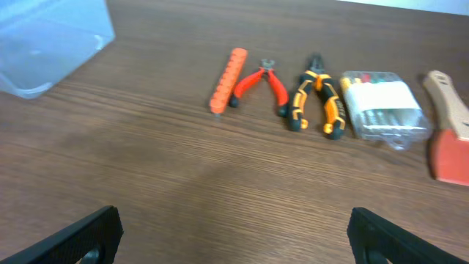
What is the depth gap between the gripper fingertips and the orange-and-black pliers at [251, 80], along the approach direction only, in mm? Answer: 245 mm
Shift needed to aim at the orange-and-black pliers at [251, 80], excluding any forward motion, in mm? Answer: right 24 mm; up 1 mm
